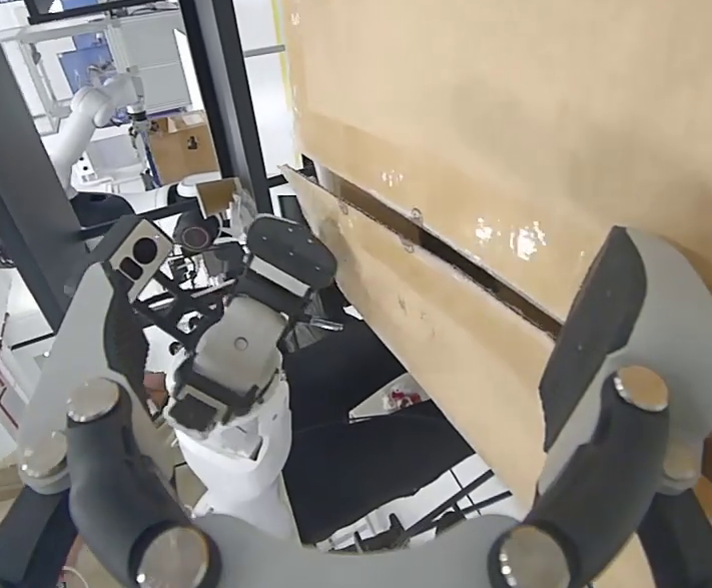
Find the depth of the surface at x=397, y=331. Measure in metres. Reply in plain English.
The z-distance from the camera to the surface at x=397, y=331 is 0.247 metres.
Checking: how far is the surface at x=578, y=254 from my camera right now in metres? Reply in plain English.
From the lens, the surface at x=578, y=254 is about 0.117 metres away.
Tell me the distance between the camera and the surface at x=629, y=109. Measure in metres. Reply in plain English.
The depth of the surface at x=629, y=109 is 0.089 metres.
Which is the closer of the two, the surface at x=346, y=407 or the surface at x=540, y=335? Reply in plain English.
The nearer to the camera, of the surface at x=346, y=407 and the surface at x=540, y=335, is the surface at x=540, y=335.
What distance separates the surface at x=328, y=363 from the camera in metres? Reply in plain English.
From the lens, the surface at x=328, y=363 is about 1.087 metres away.
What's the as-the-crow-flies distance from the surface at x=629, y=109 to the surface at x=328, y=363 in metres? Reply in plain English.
In the real scene, the surface at x=629, y=109 and the surface at x=328, y=363 are separated by 1.022 metres, point to point.
